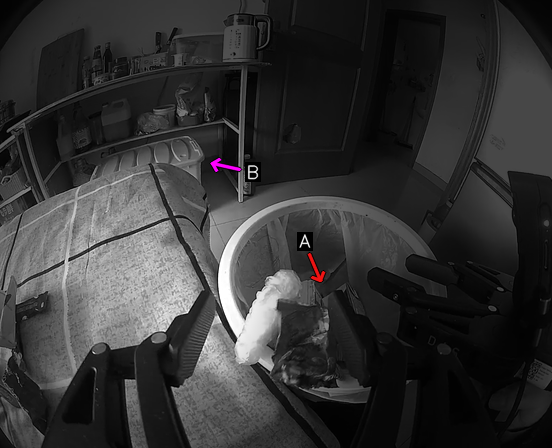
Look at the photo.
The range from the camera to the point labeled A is 357mm.
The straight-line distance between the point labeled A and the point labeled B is 1203mm.
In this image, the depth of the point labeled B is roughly 1343mm.
